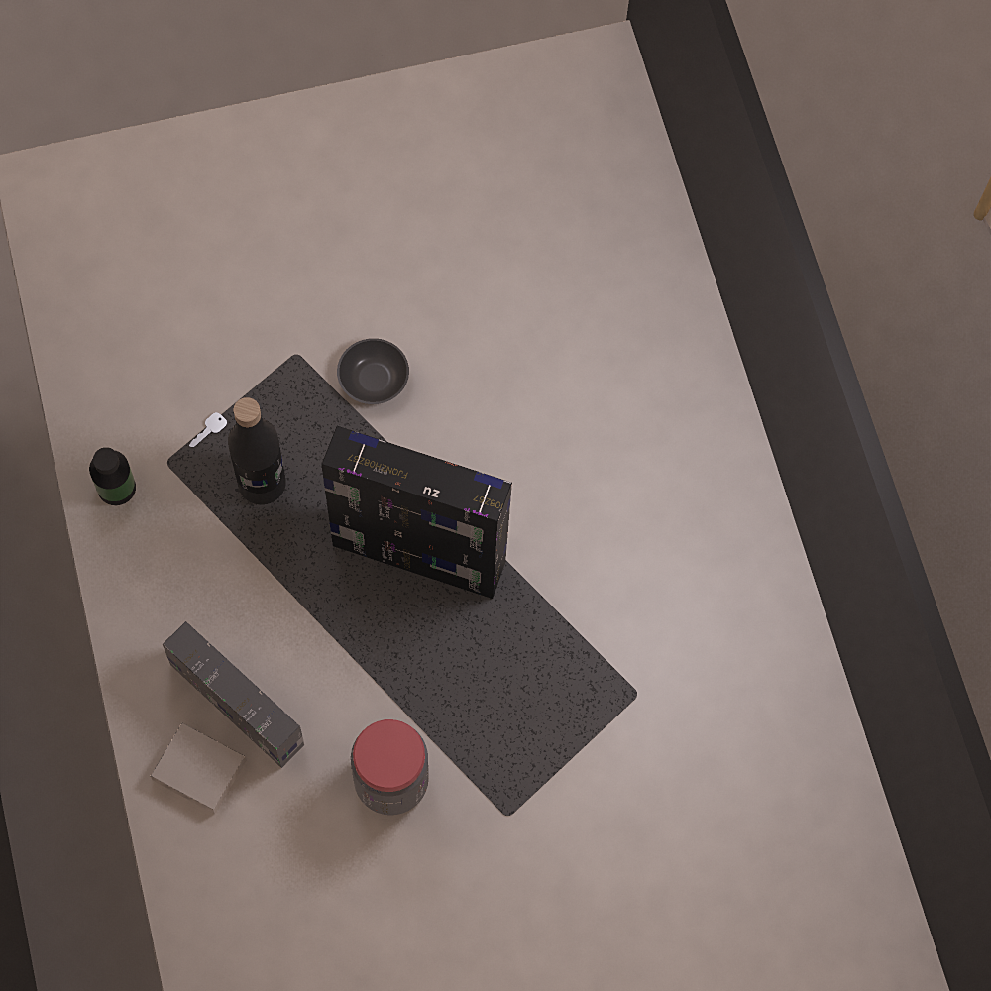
Operator: Roughly how far is the box at [198, 768] from the key at [210, 427] in the actual scene? Answer in meters. Tell me briefly.
Robot: About 0.44 m.
Operator: How far does the key at [210, 427] lie from the point of view of this shot? Answer in meters. Answer in a sentence.
Robot: I'd estimate 2.76 m.
Operator: Can you estimate how far the jar at [389, 767] is from the spot at pixel [413, 536]? Answer in meters. Tell me briefly.
Robot: Close to 0.27 m.
Operator: What depth does the camera see the jar at [389, 767] at? Answer in meters. Tell me briefly.
Robot: Roughly 2.49 m from the viewpoint.
Operator: Tell me how far it is between the spot at pixel [709, 18] and the spot at pixel [368, 533]. Answer in meters. Tell me briefly.
Robot: 0.73 m
Operator: What's the distance from my viewpoint to the spot at pixel [279, 765]? Answer in meters. Answer in a sentence.
Robot: It's 2.60 m away.
